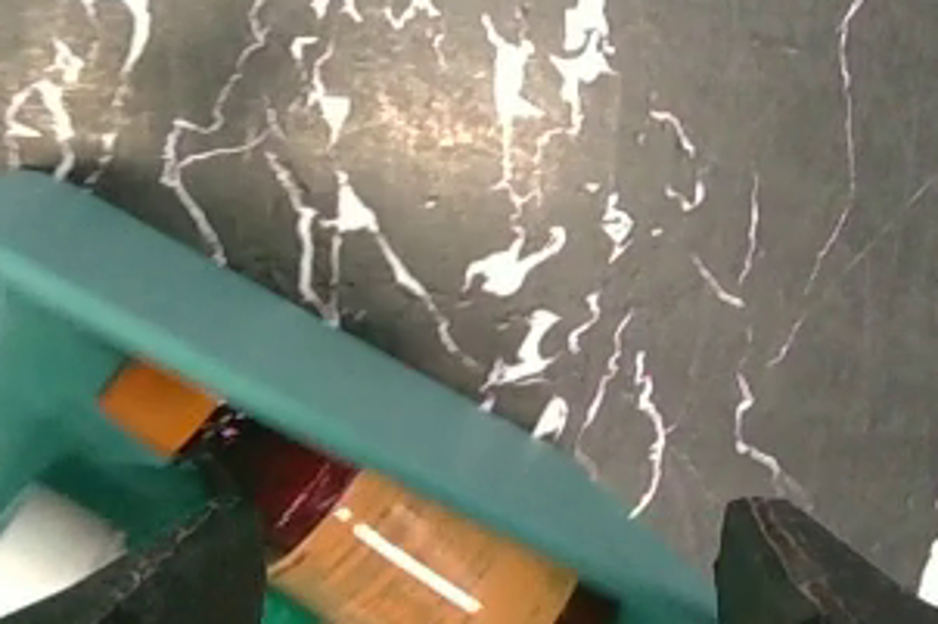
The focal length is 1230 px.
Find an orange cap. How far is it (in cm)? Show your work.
Position in the image: (150, 402)
Endpoints: (114, 377), (195, 430)
Span in the image = sqrt((195 - 114)**2 + (430 - 377)**2) = 97 px
Real span ~ 1.7 cm
Distance from the camera = focal length * real span / span in the image = 1230 * 1.7 / 97 = 21.6 cm
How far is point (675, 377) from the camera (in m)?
0.274
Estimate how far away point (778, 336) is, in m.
0.278
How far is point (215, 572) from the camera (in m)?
0.126
